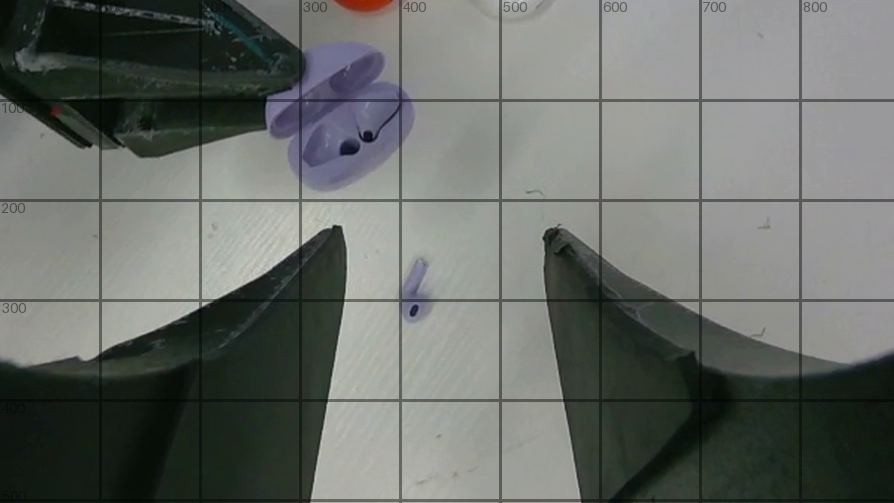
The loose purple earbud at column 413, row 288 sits seventeen centimetres from the gripper's fingertips.
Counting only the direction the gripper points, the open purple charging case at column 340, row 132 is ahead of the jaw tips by six centimetres.
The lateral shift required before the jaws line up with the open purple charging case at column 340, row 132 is four centimetres left.
